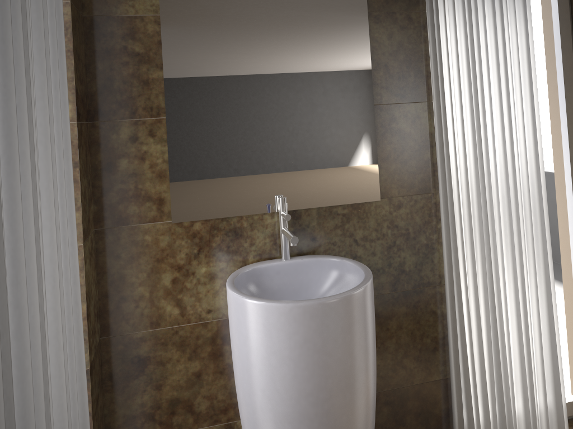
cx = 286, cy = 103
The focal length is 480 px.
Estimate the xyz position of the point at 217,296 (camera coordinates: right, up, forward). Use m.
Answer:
(-0.24, -0.67, 1.68)

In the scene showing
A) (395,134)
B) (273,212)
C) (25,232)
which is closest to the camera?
(25,232)

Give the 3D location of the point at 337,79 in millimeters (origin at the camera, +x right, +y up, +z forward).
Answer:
(191, 91, 1806)

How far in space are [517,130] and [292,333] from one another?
4.10ft

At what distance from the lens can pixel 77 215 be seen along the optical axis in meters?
1.40

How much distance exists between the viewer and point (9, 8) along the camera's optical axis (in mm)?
708

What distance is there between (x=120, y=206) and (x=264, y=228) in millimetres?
500

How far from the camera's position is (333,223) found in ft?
5.87

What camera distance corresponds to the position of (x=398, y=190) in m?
1.85

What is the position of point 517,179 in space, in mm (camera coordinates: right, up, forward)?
(931, -305, 1945)

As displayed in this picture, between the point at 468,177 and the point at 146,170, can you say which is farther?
the point at 468,177

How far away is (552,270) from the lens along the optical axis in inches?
77.1

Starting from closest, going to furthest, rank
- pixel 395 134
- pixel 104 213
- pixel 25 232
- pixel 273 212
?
pixel 25 232
pixel 104 213
pixel 273 212
pixel 395 134

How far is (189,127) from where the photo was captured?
1677 mm

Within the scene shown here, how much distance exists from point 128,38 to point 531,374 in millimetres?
1995

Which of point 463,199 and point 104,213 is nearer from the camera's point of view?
point 104,213

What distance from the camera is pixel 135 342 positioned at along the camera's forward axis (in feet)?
5.31

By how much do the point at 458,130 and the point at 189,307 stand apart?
118 centimetres

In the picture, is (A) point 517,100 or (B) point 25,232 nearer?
(B) point 25,232

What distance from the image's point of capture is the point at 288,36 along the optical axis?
5.80 ft

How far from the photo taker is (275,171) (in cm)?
174

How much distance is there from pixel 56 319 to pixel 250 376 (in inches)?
26.8

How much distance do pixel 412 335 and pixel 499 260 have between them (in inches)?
17.8
